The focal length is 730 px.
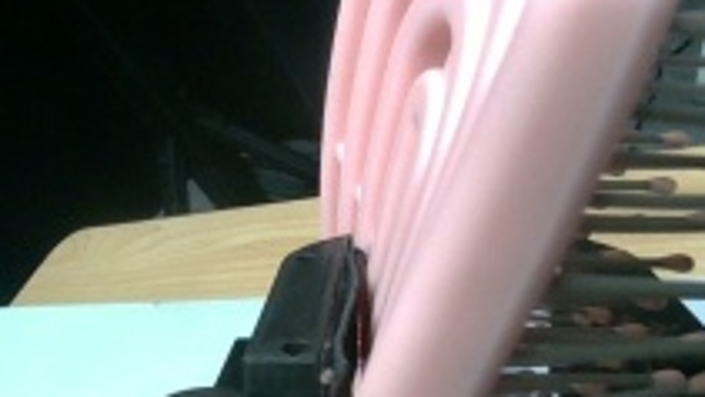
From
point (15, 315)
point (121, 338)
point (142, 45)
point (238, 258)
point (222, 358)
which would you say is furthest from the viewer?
point (142, 45)

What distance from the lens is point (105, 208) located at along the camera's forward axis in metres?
1.41

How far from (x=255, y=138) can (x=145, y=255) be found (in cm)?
103.2

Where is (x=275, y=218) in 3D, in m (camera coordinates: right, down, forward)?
(-0.048, 0.013, 0.459)

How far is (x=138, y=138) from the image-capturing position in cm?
148.7

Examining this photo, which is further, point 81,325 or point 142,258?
point 142,258

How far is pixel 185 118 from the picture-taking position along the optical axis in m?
1.47

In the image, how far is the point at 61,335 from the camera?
43.7 centimetres

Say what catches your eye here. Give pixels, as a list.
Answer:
- hairbrush [462,228]

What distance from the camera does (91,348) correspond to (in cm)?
40.8

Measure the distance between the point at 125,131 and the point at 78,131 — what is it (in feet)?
0.35

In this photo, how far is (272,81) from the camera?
1481 mm

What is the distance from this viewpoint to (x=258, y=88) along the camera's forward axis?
150.2 centimetres

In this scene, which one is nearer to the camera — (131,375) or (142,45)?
(131,375)

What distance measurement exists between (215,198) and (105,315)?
1.14 metres

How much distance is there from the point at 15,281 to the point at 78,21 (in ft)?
1.53

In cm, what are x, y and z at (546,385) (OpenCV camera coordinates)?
(1.9, 1.8, 6.9)

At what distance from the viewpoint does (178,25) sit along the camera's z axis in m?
1.43
